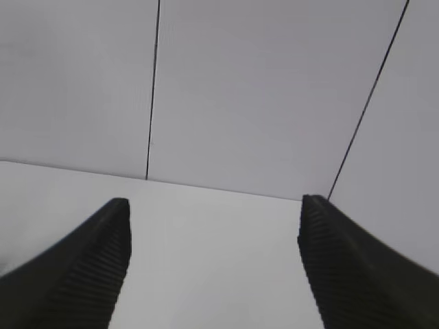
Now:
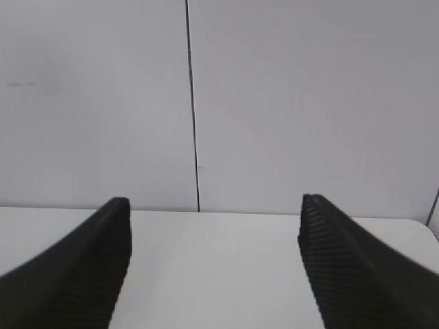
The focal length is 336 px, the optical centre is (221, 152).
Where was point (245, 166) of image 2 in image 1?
[189, 145]
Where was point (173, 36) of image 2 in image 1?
[144, 30]
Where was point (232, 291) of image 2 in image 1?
[165, 239]
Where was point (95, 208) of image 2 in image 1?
[51, 167]
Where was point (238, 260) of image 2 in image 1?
[173, 219]
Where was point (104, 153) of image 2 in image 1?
[69, 118]
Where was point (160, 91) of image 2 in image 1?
[127, 73]
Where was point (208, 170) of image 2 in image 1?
[158, 145]
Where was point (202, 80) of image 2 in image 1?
[164, 70]
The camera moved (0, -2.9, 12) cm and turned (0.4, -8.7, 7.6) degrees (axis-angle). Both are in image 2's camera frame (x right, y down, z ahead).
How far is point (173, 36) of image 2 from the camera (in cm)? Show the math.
In image 1: (144, 30)
Lens distortion: small
Corrected for the turn = (144, 30) rotated by (-0.4, 8.7, -7.6) degrees = (182, 43)
Shift in x = 182 - 173 = 9 px, too small to triangulate
Depth: about 44.1 cm
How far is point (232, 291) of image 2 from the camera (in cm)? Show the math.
In image 1: (165, 239)
Lens distortion: small
Corrected for the turn = (165, 239) rotated by (-0.4, 8.7, -7.6) degrees = (228, 244)
Shift in y = 244 - 291 = -47 px
Pixels from centre = 244 - 152 = 92 px
Depth = (focal length * move down - pixels from centre * move ahead) / shift = (336 * (-2.9) - 92 * 12) / (-47) = (-974.4 - 1104) / (-47) = -2078.4 / (-47) = 44.2 cm
